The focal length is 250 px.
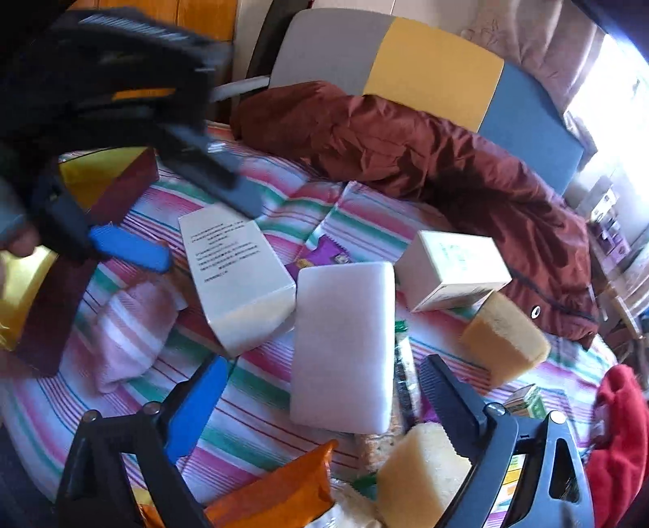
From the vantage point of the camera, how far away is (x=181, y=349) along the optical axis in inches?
5.98

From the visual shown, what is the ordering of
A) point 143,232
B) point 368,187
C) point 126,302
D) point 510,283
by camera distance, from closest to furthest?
point 126,302 < point 143,232 < point 510,283 < point 368,187

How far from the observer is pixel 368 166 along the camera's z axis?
256 millimetres

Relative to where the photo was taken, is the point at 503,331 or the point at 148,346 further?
the point at 503,331

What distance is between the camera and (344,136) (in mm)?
223

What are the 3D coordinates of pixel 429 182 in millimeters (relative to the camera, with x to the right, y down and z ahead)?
(131, -126, 271)

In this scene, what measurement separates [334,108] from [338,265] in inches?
6.89

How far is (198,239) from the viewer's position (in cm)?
14.9

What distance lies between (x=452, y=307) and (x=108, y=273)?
0.328 m

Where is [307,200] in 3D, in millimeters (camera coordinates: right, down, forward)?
(-17, -91, 259)

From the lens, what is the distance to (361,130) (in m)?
0.216

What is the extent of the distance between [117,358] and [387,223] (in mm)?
273

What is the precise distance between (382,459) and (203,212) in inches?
8.16

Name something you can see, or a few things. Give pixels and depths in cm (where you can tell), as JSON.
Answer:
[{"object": "white sponge block", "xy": [344, 349], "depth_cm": 13.1}, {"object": "orange packet", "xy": [276, 496], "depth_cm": 8.2}, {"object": "brown jacket", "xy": [426, 154], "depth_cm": 23.3}, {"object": "purple packet", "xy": [324, 252], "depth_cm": 18.8}, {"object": "red cloth", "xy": [620, 438]}, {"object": "pink sock", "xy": [130, 329], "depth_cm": 12.1}]

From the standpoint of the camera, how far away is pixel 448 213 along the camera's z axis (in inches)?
11.43

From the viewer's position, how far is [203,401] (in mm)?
85

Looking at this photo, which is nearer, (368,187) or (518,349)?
(518,349)

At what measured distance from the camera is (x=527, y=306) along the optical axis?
221mm
